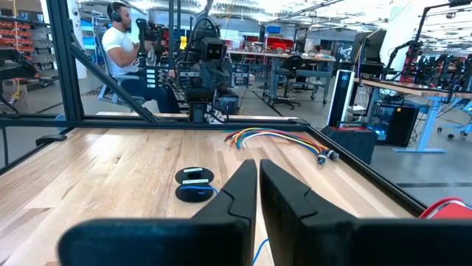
the red tape dispenser at (450,207) fingertip range: 29.0 cm
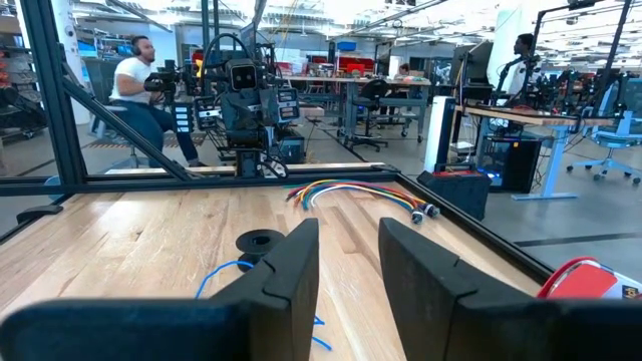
the small black spool at (257,241) fingertip range: 34.9 cm
